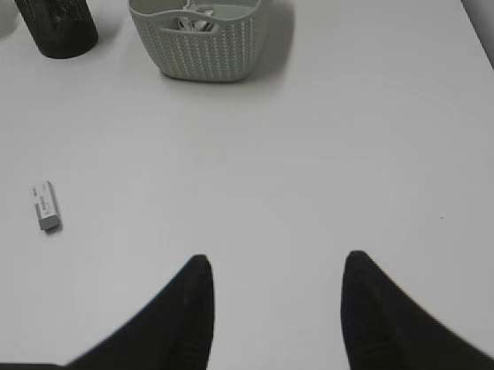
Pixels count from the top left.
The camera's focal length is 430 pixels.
> Tell me how the hand must move, in its own frame, to be at the basket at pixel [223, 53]. (in centimeters) No need to be exact.
left by 6 centimetres, then up by 2 centimetres, then forward by 41 centimetres
> if the hand moves 20 centimetres straight ahead, does it still fall short of the eraser
yes
> does the gripper need to shift left to line up with the eraser
yes
